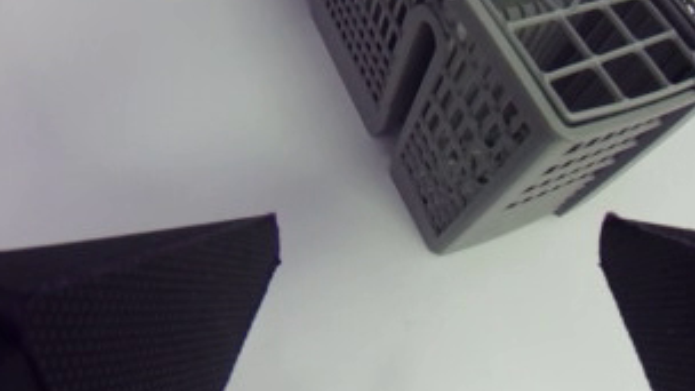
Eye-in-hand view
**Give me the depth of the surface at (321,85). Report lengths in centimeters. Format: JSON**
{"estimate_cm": 25.2}

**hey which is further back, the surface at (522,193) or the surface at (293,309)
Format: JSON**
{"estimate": "surface at (293,309)"}

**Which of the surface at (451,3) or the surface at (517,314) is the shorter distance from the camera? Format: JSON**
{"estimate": "surface at (451,3)"}

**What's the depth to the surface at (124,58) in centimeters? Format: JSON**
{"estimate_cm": 24.3}

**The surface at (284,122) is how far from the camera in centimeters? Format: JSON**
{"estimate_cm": 24.2}

